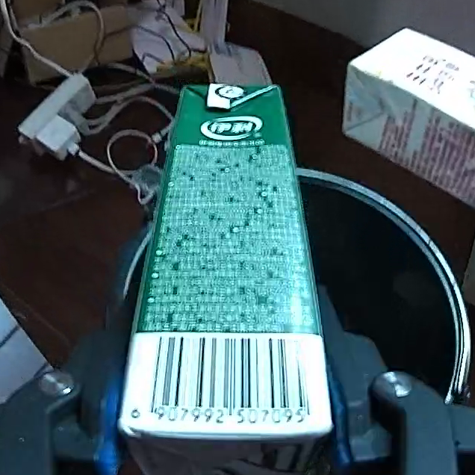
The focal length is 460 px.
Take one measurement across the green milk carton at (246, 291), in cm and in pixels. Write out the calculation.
Real size: about 3.6 cm
Endpoints: (140, 291), (315, 291)
Apparent size = 315 - 140 = 175 px
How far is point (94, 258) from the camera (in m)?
0.547
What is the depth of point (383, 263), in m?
0.355
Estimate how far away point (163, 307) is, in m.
0.089
